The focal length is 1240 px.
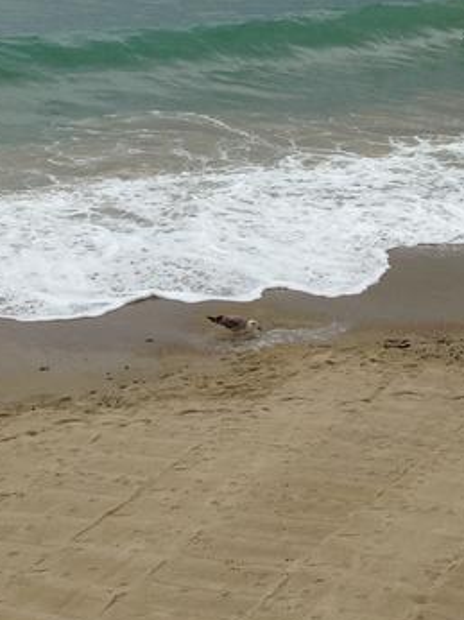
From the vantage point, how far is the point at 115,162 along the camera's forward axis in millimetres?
16027

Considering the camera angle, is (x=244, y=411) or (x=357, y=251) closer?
(x=244, y=411)

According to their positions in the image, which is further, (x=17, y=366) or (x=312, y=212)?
(x=312, y=212)

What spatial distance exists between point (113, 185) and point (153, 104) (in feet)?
15.2

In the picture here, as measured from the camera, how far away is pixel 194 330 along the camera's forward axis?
37.3 feet

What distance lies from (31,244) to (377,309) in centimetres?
372

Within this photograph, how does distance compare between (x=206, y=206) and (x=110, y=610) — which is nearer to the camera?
(x=110, y=610)

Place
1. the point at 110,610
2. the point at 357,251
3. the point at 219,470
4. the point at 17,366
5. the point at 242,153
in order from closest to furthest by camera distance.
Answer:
the point at 110,610
the point at 219,470
the point at 17,366
the point at 357,251
the point at 242,153

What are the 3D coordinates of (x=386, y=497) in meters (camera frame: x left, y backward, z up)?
(-1.00, -8.24, -1.21)

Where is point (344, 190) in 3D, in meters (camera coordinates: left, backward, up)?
(-1.36, -14.84, 1.43)

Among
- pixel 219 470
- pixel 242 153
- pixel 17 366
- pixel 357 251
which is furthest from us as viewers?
pixel 242 153

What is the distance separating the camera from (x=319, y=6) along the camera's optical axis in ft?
88.5

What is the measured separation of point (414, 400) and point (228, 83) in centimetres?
1196

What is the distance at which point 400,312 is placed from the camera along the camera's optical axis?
1189 centimetres

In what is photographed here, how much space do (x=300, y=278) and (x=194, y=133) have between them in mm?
5707

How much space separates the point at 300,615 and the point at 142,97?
1377 centimetres

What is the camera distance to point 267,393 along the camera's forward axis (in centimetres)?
1003

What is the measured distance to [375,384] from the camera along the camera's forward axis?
10093 millimetres

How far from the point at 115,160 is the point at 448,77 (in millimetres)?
7686

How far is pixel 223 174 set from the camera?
15416mm

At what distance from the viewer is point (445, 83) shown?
20.9 m

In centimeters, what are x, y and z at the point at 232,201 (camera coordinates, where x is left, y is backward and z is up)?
(0, -1435, 126)

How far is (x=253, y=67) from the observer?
21870mm
